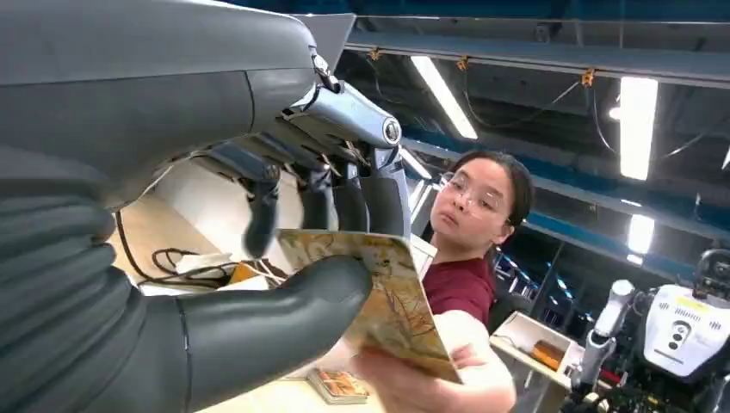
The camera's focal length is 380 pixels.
estimated depth of pixel [357, 389] = 53 centimetres
estimated depth of pixel [671, 397] = 164 centimetres
estimated depth of pixel [342, 34] = 54 centimetres
estimated depth of pixel [598, 347] = 189 centimetres
